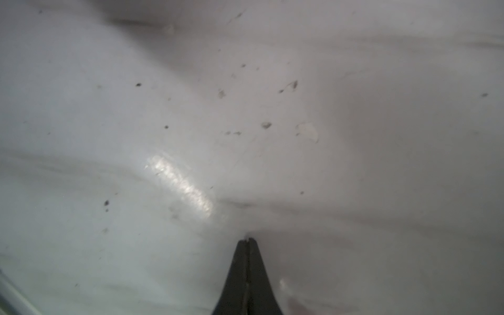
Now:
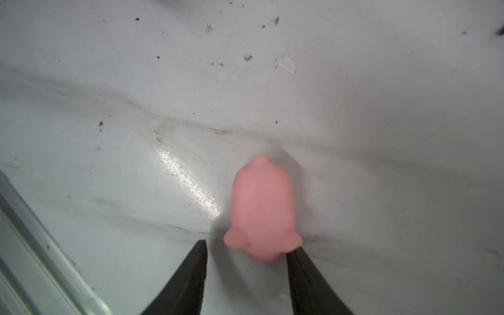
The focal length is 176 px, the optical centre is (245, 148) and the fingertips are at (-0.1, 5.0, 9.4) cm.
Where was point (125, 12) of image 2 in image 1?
[124, 77]
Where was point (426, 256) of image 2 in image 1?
out of view
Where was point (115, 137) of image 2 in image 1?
[124, 217]
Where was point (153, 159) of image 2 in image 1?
[170, 239]
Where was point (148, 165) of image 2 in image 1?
[165, 245]
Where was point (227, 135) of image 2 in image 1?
[250, 209]
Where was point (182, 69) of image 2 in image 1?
[195, 140]
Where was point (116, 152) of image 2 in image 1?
[127, 233]
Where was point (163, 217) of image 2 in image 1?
[186, 299]
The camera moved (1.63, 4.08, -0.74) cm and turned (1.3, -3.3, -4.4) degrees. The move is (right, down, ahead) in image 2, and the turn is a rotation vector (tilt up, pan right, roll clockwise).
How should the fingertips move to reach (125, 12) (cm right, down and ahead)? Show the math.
Match in image 1: (124, 77)
Lens distortion: small
With the camera's turn undone = (124, 77) rotated by (-1.3, 3.3, 4.4) degrees = (145, 76)
Shift in y = 76 - 12 = 64 px
Pixels from centre = 76 - 148 = -72 px
Depth = (focal length * move down - pixels from centre * move ahead) / shift = (176 * 4.08 - (-72) * (-0.74)) / 64 = (718.08 - 53.28) / 64 = 664.8 / 64 = 10.4 cm
Right of the camera: about -7.1 cm
Down from the camera: about -7.5 cm
Offset = (right, down, depth) - fingertips = (-7.1, -7.5, 10.4) - (-0.1, 5.0, 9.4) = (-7.0, -12.5, 1.0) cm
Is that point where the fingertips would close? no
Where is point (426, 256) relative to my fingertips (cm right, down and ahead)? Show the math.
Match in image 1: out of view, so can't triangulate
Depth: about 9.1 cm
Right of the camera: about 9.3 cm
Down from the camera: about 5.2 cm
Offset = (right, down, depth) - fingertips = (9.3, 5.2, 9.1) - (-0.1, 5.0, 9.4) = (9.4, 0.2, -0.3) cm
Is that point where the fingertips would close? no
